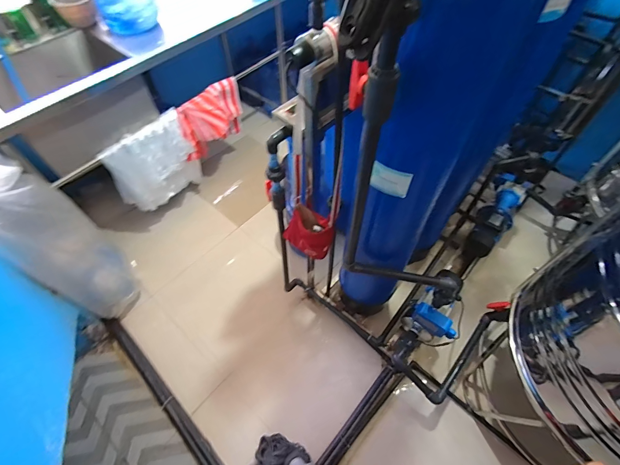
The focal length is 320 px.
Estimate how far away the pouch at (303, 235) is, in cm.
111.6
